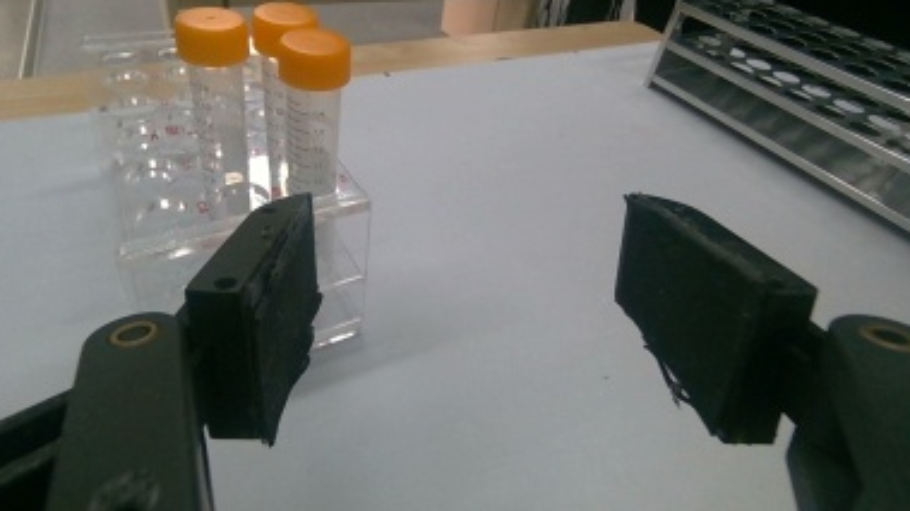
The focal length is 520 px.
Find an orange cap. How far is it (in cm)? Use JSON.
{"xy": [212, 32], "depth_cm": 15.0}
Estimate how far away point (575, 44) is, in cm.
56.0
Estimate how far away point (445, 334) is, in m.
0.228
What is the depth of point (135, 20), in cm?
206.4
